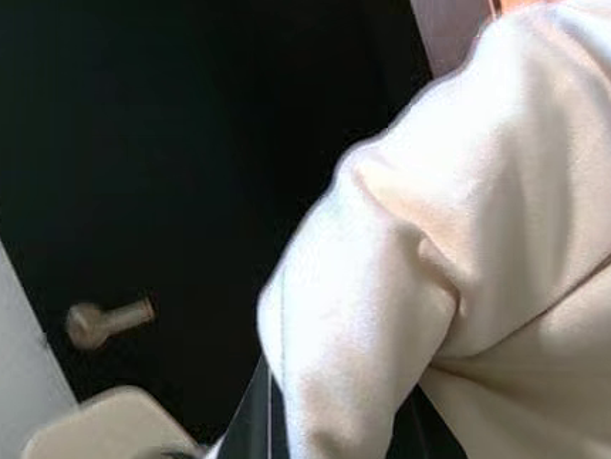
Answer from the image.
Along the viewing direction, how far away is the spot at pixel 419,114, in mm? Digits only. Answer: 109
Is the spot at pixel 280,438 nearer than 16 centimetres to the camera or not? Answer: yes
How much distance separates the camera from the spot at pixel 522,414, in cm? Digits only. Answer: 10.2
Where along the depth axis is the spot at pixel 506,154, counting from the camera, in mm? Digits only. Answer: 89
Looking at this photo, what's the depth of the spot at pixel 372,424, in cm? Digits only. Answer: 6.6
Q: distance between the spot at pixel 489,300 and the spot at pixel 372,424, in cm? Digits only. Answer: 3.2
